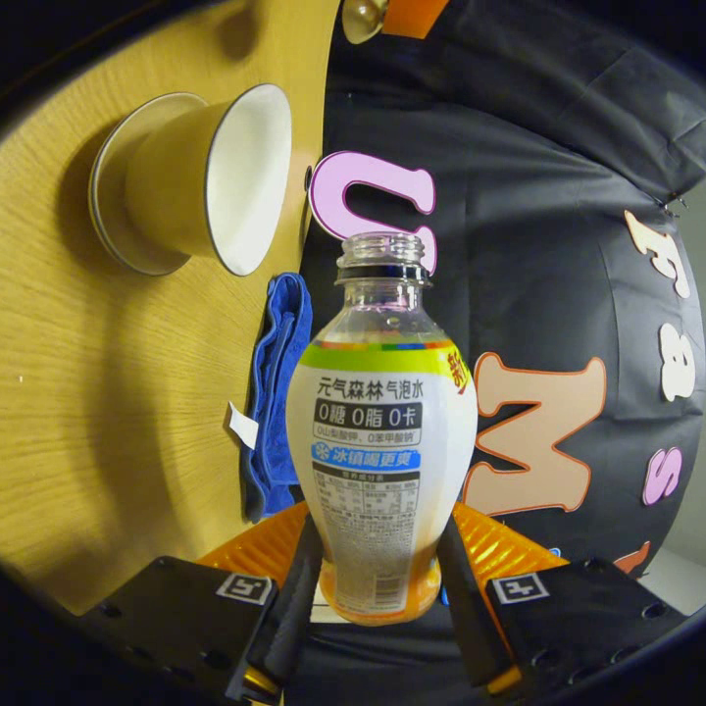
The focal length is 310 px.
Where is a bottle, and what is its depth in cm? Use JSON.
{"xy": [381, 390], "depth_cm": 7.5}
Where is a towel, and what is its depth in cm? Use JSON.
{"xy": [269, 474], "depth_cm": 31.4}
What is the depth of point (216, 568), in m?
0.062
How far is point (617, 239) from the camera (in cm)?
60.4
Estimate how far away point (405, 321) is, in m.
0.088
